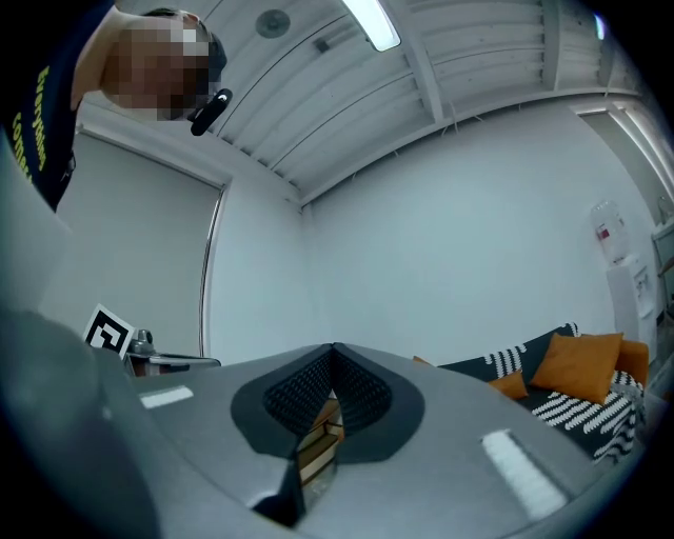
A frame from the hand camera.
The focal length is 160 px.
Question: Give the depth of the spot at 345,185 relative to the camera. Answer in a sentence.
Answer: From the viewpoint of this photo, the spot at 345,185 is 74.4 inches away.

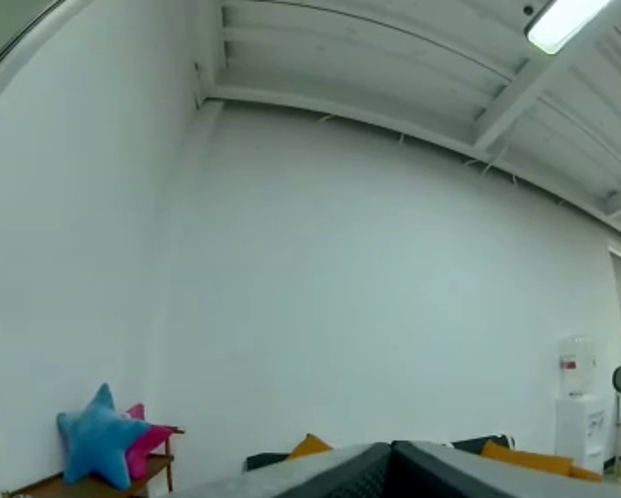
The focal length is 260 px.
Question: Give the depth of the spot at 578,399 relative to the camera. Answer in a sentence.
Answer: From the viewpoint of this photo, the spot at 578,399 is 38.6 inches away.

